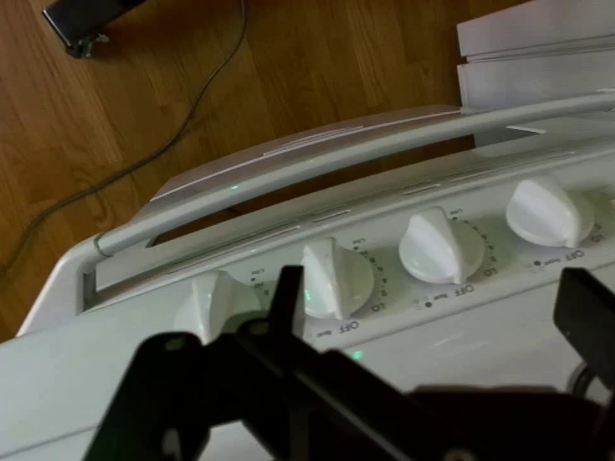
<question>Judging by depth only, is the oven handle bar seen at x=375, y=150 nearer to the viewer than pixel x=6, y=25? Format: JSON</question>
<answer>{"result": true}</answer>
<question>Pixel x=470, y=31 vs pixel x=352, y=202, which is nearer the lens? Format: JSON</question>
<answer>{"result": "pixel x=352, y=202"}</answer>
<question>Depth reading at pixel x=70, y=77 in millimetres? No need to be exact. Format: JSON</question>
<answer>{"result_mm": 1052}</answer>
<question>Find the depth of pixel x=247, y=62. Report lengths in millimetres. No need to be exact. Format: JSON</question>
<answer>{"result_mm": 1070}</answer>
